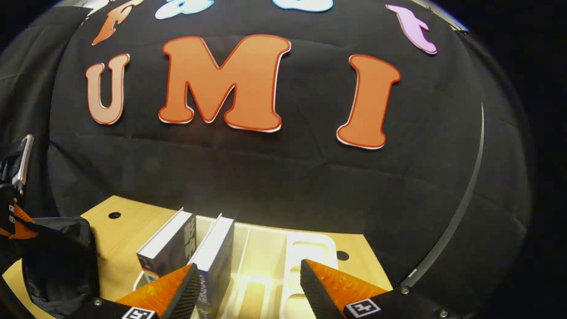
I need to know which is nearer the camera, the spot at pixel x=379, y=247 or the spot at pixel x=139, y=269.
The spot at pixel x=139, y=269
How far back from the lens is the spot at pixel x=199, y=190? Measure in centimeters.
60.6cm
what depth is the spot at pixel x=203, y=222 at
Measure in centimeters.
38.5cm
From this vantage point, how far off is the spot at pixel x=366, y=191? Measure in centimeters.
60.4cm
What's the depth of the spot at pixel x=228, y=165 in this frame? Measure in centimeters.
56.7cm
